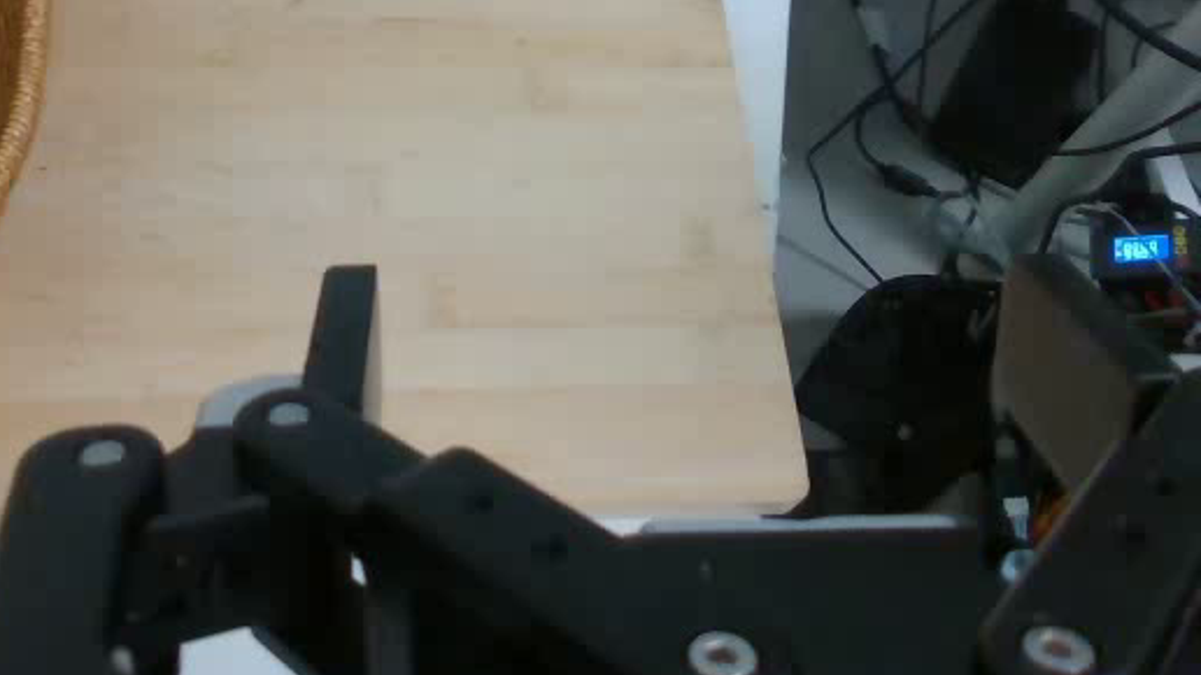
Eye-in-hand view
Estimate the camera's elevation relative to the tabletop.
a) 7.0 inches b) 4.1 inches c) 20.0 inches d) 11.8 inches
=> c) 20.0 inches
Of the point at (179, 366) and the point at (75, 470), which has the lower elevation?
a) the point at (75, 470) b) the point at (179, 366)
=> b) the point at (179, 366)
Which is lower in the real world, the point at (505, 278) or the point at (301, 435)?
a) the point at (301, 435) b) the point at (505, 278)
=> b) the point at (505, 278)
